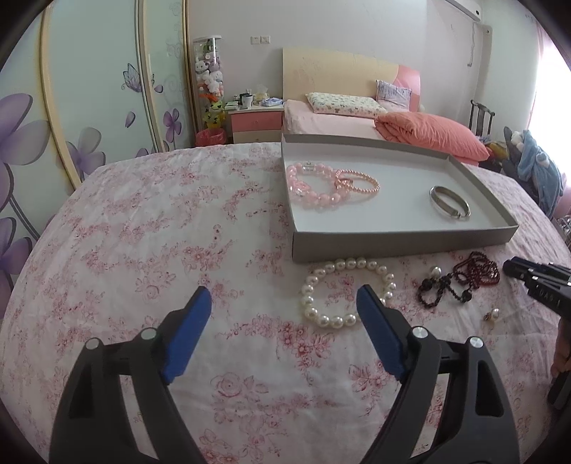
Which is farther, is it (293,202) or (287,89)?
(287,89)

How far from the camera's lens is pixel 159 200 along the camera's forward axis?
245mm

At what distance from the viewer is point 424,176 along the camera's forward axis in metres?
0.302

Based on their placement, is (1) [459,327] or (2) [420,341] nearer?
(2) [420,341]

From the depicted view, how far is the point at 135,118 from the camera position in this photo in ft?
3.071

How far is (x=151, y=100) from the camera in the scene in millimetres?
1018

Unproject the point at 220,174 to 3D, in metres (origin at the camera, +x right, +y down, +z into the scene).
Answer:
(-0.089, -0.081, 0.286)

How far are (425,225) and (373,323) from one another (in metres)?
0.186

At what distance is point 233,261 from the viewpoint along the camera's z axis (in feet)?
0.597

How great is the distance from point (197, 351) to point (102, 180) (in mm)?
382

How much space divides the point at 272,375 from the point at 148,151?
1.482 m

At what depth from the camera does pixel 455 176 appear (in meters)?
0.307

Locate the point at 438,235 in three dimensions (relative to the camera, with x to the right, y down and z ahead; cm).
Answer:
(14.0, 0.2, 16.5)

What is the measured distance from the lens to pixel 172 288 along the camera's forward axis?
0.524 ft

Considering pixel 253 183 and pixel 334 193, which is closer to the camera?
pixel 334 193

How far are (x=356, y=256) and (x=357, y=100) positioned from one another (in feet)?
6.567

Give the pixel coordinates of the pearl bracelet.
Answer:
(348, 291)

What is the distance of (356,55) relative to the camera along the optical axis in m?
1.526
